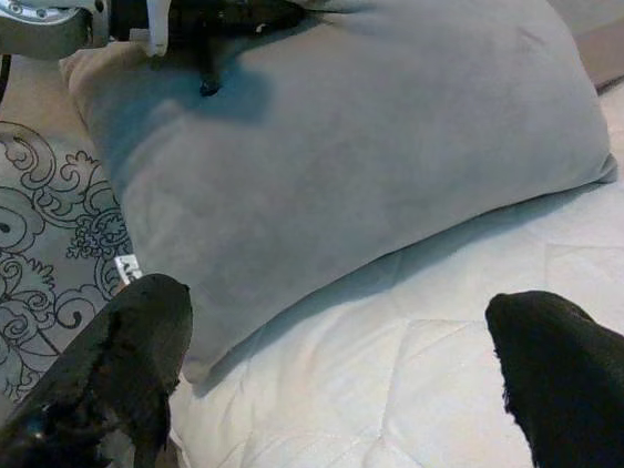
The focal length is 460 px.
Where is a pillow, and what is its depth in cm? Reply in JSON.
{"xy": [358, 133], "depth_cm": 29.0}
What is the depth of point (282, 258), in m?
0.288
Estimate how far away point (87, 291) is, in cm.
35.2
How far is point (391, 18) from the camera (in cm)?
31.0
